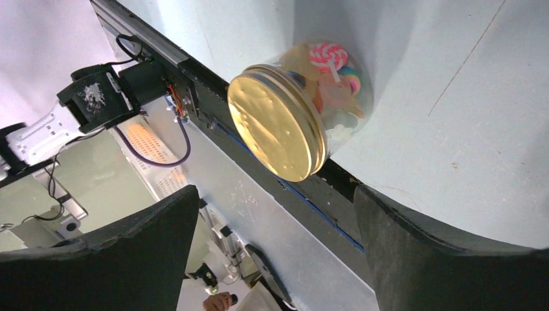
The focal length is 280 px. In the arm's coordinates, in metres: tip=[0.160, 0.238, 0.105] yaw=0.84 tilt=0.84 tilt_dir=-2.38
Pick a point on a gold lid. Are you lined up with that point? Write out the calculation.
Gold lid: at (277, 124)
Where the gripper would land, going straight down: (322, 154)
Error right in the image: about -0.031 m
Error up in the image: about 0.008 m
Image right, in the arm's axes = (cos(yaw), sin(yaw)) = (cos(0.84), sin(0.84)) = (0.667, 0.745)
Image up, in the arm's axes = (-sin(yaw), cos(yaw)) = (-0.745, 0.667)
Move = error right * image right + error up * image up = -0.031 * (0.667, 0.745) + 0.008 * (-0.745, 0.667) = (-0.027, -0.018) m
Target = tip + move = (0.160, 0.238) + (-0.027, -0.018) = (0.133, 0.220) m
Distance to move = sqrt((-0.027)^2 + (-0.018)^2) = 0.032 m
Lined up (within 0.02 m)? 0.032 >= 0.02, so no
